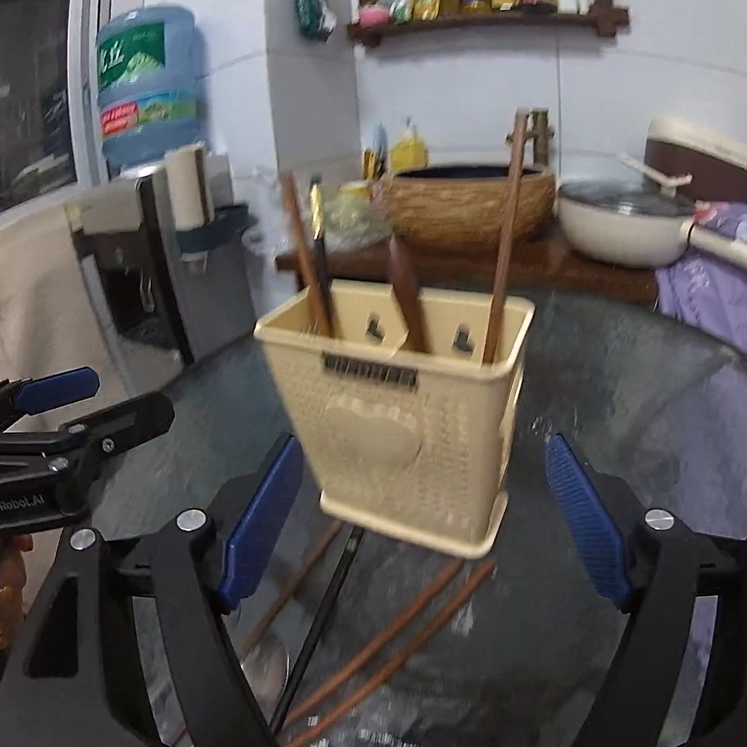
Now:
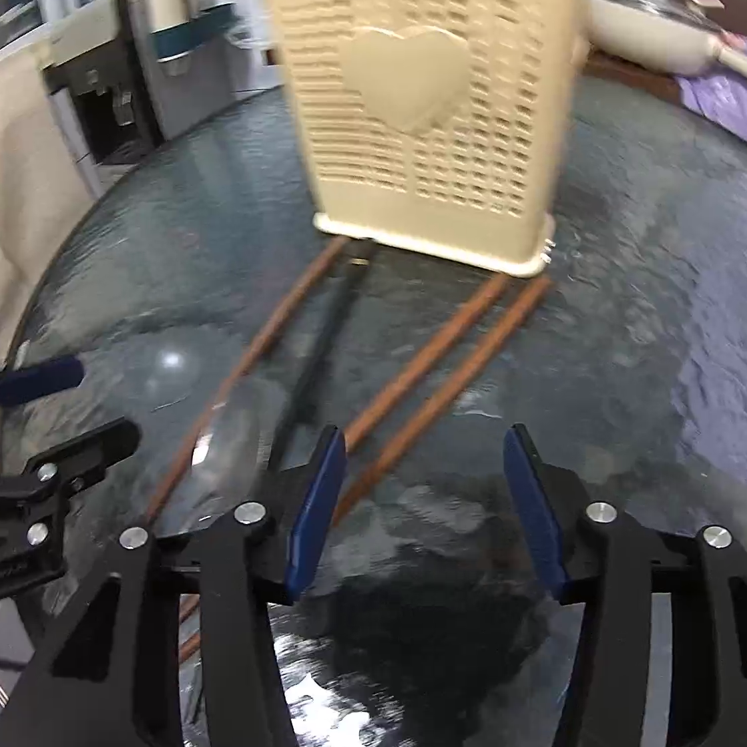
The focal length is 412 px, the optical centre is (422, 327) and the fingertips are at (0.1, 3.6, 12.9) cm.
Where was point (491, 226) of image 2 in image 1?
[448, 524]
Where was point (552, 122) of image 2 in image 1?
[482, 470]
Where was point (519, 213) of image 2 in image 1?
[467, 518]
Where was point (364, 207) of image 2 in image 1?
[352, 499]
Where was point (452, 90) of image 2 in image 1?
[406, 453]
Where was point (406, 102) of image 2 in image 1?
[374, 452]
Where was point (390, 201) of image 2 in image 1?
[372, 500]
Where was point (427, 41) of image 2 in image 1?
[384, 423]
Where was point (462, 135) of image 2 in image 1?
[417, 476]
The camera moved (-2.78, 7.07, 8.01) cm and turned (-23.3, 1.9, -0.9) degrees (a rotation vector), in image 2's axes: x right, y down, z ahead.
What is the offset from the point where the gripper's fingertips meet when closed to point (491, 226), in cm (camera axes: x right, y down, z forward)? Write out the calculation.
In image 1: (448, 524)
Lens distortion: too large to triangulate
Depth ≈ 19.4 cm
Right of the camera ≈ 3.3 cm
Down from the camera ≈ -4.9 cm
From the fingertips = (right, down, depth) - fingertips = (3.3, -4.9, 19.4) - (0.1, 3.6, 12.9) = (3.2, -8.5, 6.5) cm
Would closing now pinch that exact spot? no
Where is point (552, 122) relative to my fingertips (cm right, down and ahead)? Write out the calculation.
In image 1: (482, 470)
Lens distortion: too large to triangulate
Depth ≈ 14.1 cm
Right of the camera ≈ 5.1 cm
Down from the camera ≈ -8.0 cm
From the fingertips = (right, down, depth) - fingertips = (5.1, -8.0, 14.1) - (0.1, 3.6, 12.9) = (5.0, -11.6, 1.2) cm
Would closing now pinch that exact spot? no
